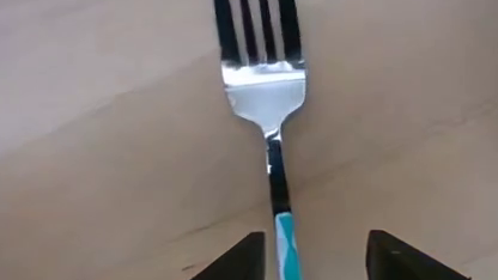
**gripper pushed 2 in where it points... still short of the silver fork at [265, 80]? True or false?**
False.

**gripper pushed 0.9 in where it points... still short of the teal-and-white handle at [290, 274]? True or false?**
False.

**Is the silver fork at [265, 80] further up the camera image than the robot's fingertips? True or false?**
True.

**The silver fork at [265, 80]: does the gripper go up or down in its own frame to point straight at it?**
Move up.

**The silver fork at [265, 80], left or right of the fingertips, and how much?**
1.2 cm to the left or so.

